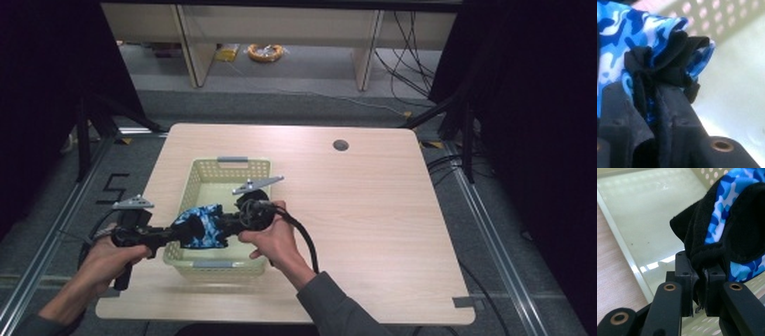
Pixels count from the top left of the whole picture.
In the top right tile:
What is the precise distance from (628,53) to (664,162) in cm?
4.2

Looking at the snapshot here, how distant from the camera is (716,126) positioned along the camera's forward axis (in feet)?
0.805

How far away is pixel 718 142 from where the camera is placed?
0.074 m

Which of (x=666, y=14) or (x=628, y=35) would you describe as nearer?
(x=628, y=35)

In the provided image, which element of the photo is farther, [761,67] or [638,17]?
[761,67]

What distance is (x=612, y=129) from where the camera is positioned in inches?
2.72

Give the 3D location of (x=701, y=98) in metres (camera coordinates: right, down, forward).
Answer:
(0.018, 0.013, 0.265)

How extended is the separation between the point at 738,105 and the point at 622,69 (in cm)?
16.9

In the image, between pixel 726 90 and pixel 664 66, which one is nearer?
pixel 664 66

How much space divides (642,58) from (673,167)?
0.039 m

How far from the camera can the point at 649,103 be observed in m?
0.094

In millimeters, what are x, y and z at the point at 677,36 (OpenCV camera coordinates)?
(-1, -16, 96)

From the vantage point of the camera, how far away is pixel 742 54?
28.7 centimetres

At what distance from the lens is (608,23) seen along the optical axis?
0.428 ft

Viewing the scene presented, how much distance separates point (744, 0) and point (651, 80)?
0.218 meters

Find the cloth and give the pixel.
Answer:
(618, 30)

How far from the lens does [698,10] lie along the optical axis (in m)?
0.254

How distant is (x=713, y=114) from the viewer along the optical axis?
25.3cm
